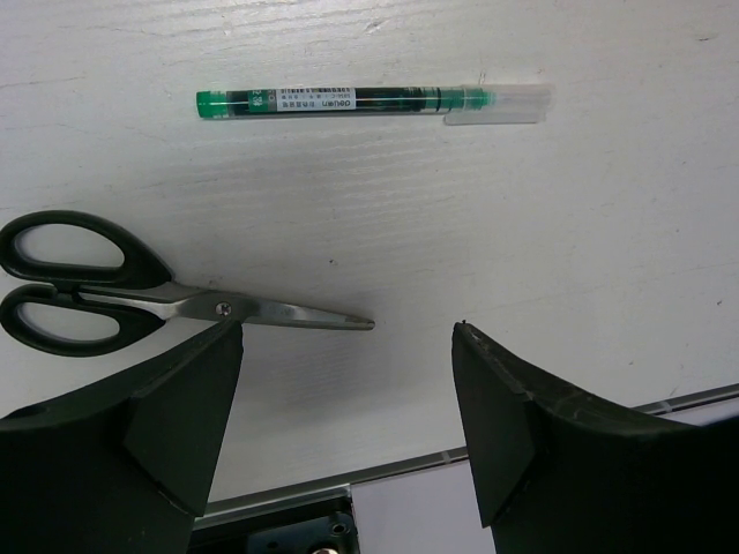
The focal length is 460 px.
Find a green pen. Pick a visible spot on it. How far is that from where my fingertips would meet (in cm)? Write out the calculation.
Where the fingertips would meet: pixel (344, 332), depth ≈ 14.9 cm
Green pen: pixel (473, 104), depth ≈ 18.4 cm
Ahead = object depth - fingertip depth = 18.4 - 14.9 = 3.5 cm
Right of the fingertips ≈ 5.2 cm
Down from the fingertips ≈ -8.9 cm
Straight-line distance = √(ahead² + right² + down²) = √(3.5² + 5.2² + (-8.9)²) = 10.9 cm
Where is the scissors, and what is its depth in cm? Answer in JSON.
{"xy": [136, 293], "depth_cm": 19.0}
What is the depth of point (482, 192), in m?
0.206
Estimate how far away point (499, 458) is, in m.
0.096
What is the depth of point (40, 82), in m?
0.159
